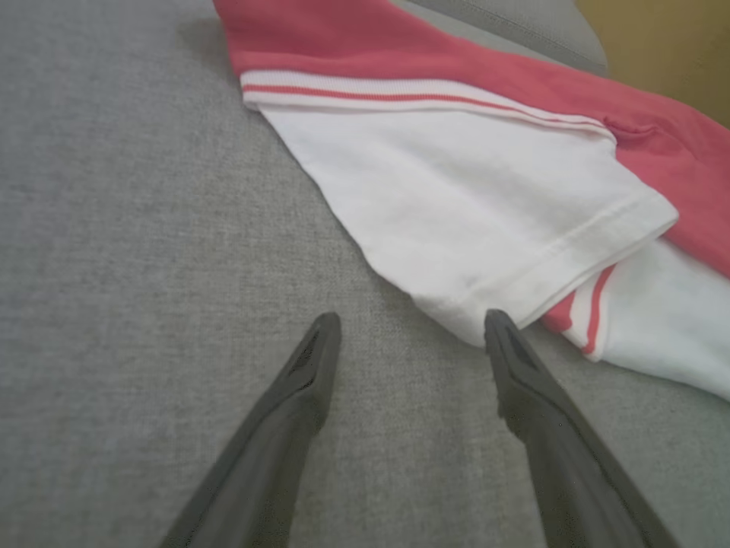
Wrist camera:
**Question:** Could you estimate how far the point at column 515, row 24 is from the camera?
**Answer:** 50.2 cm.

**Question:** What's the 3D distance the point at column 515, row 24 to the point at column 84, row 482?
**Answer:** 63.5 cm.

**Question:** Distance from camera to the point at column 278, row 27 minus distance to the point at column 232, row 205: what is it?
**Answer:** 2.4 cm.

**Question:** Work out how far the point at column 84, row 482 is from the camera's viewpoint.
**Answer:** 7.7 cm.

**Question:** What's the range from the camera to the point at column 302, row 77?
**Answer:** 14.5 cm.

**Question:** camera to the point at column 287, row 452 distance pls
**Answer:** 6.7 cm.

